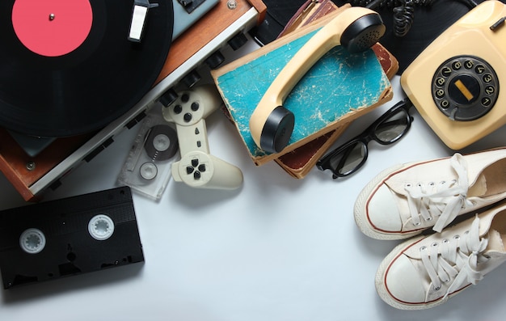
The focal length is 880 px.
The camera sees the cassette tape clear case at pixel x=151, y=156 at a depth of 118 centimetres.
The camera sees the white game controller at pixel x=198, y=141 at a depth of 114 centimetres.
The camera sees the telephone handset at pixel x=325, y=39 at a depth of 108 centimetres.
